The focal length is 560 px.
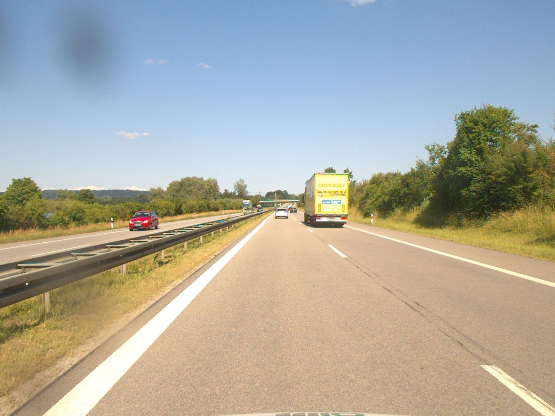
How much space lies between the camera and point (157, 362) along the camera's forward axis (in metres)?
5.51

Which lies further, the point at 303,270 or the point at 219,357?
the point at 303,270

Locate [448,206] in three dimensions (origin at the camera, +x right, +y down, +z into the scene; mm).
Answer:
(13480, -102, 43916)

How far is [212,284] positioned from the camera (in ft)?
36.3

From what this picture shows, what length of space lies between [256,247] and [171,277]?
9046 mm

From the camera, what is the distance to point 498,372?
5217 mm

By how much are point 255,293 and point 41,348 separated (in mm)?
4428

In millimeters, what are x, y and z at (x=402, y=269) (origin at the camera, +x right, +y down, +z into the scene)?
(3117, 1455, 13903)

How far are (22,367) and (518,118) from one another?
35.8m

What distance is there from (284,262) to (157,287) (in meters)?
5.44

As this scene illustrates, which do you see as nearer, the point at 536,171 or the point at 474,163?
the point at 536,171

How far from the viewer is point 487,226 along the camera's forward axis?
104ft

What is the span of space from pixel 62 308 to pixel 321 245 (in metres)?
15.0

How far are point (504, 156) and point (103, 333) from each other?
30226 millimetres

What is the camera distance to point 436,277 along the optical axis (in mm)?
12337

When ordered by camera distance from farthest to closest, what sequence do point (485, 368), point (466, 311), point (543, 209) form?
point (543, 209)
point (466, 311)
point (485, 368)

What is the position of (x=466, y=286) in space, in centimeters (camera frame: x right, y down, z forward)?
(369, 147, 1091)

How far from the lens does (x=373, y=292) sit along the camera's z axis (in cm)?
1006

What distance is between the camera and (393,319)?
25.1 ft

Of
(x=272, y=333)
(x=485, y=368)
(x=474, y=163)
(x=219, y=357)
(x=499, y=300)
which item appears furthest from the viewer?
(x=474, y=163)

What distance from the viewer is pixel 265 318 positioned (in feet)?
25.3

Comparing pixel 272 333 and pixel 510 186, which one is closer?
pixel 272 333

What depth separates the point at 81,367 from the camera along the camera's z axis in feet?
17.5
